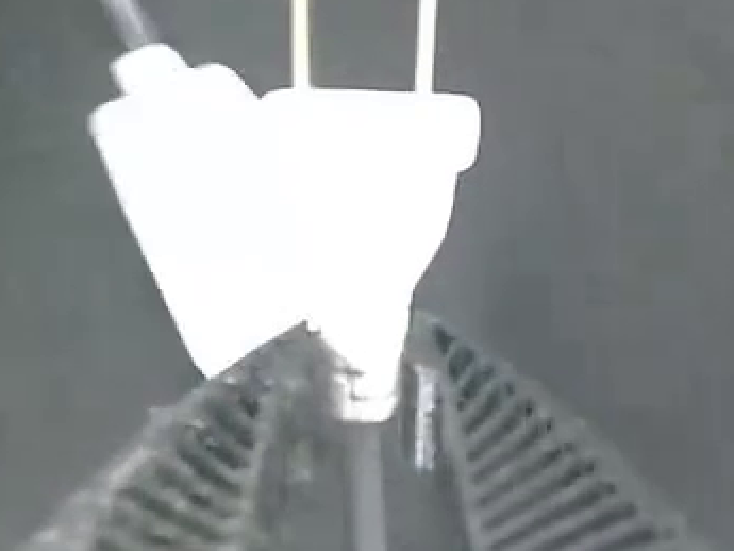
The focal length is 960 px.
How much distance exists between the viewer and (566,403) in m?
0.219

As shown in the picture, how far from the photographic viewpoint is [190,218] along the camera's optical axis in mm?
178

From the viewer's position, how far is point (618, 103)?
0.714ft

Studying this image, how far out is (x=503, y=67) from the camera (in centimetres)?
21.0

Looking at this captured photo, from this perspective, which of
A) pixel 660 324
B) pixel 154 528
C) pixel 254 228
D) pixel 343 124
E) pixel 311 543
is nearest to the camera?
pixel 154 528

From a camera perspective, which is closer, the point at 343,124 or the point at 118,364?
the point at 343,124

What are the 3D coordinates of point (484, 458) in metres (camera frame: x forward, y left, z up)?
(0.102, -0.012, -0.019)

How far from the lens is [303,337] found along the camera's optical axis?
0.128m

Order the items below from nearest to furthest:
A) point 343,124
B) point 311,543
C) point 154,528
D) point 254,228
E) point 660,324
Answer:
1. point 154,528
2. point 343,124
3. point 254,228
4. point 311,543
5. point 660,324

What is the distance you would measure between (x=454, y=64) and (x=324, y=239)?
9.5 centimetres

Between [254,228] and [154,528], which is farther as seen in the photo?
[254,228]

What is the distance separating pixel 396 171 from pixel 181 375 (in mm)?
90

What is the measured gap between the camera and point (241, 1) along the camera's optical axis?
19.6 centimetres

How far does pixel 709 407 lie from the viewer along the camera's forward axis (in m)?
0.228

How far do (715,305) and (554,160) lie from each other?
54 mm

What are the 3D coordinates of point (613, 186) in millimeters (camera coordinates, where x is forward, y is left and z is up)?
(219, -57, 21)

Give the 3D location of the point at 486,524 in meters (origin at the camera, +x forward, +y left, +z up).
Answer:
(0.093, -0.011, -0.024)

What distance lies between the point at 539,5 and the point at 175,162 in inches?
3.54

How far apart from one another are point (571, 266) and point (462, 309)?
0.028 m

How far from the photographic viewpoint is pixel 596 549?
0.088 meters

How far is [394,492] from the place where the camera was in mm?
209

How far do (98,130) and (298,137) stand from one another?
7.7 centimetres

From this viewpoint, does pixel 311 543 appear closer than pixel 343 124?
No
